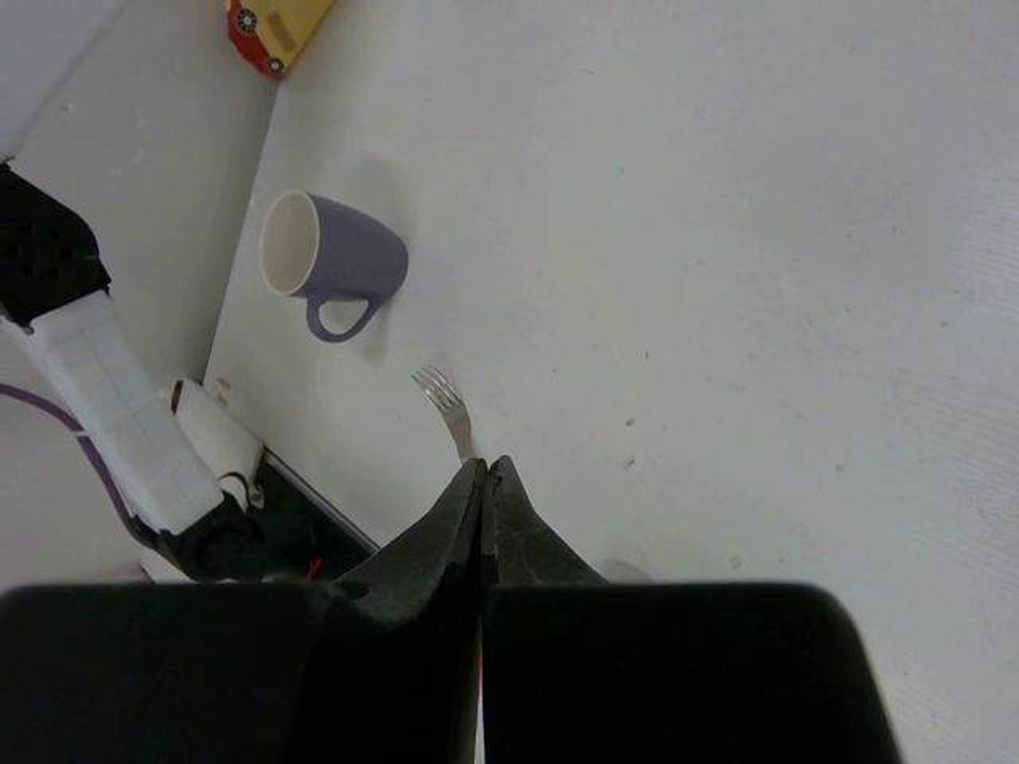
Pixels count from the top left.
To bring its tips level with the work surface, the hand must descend 26.8 cm.
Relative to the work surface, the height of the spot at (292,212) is 9.2 cm.
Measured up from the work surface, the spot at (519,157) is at 0.0 cm.
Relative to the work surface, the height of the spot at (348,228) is 7.2 cm.
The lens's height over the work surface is 38.5 cm.
